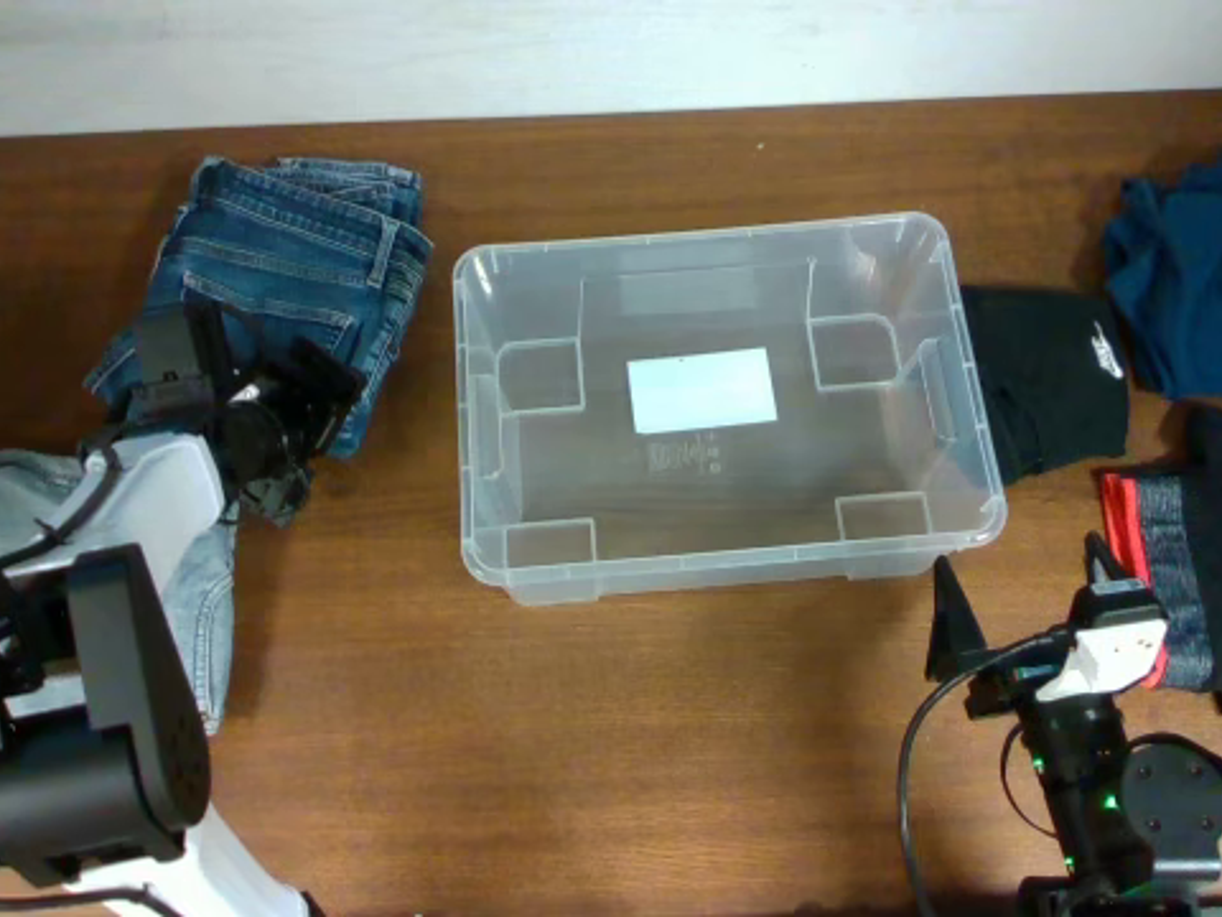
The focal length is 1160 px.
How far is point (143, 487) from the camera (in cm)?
59.3
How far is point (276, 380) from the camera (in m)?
0.860
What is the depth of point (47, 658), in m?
0.520
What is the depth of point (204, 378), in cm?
74.3
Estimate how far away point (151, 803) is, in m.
0.481
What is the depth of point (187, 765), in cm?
50.4
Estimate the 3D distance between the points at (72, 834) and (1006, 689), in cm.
50.0
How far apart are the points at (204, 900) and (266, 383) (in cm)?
40.6
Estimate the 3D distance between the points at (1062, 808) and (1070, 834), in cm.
1.5
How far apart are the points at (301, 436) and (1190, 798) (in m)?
0.619
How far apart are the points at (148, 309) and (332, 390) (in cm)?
16.3
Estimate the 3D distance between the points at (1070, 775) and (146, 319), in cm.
63.0
